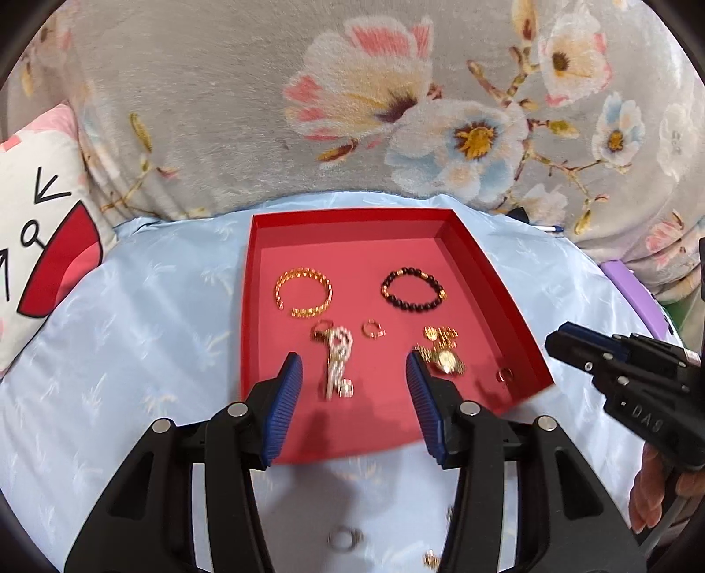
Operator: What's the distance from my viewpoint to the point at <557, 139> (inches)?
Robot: 11.6in.
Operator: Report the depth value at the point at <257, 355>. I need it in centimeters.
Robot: 21.9cm.
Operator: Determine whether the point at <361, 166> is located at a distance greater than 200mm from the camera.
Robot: Yep.
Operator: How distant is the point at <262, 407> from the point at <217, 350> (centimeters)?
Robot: 17.7cm.
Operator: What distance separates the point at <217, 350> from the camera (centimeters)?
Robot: 22.6cm.
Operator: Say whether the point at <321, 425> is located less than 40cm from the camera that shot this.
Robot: Yep.
